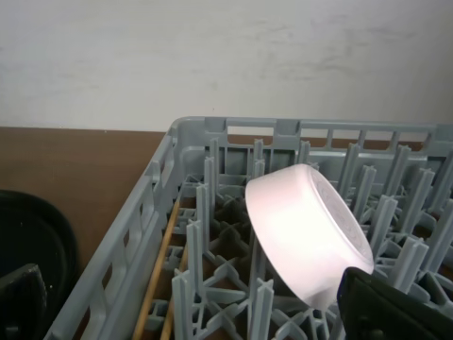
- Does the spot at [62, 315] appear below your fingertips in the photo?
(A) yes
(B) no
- (A)
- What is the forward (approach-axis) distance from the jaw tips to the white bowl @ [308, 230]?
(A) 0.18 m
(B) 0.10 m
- (B)
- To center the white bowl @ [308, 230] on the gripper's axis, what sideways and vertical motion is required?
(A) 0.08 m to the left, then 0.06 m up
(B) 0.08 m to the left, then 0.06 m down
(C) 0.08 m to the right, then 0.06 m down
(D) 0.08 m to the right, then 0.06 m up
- (C)
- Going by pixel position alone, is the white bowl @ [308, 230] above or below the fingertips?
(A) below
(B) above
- (B)
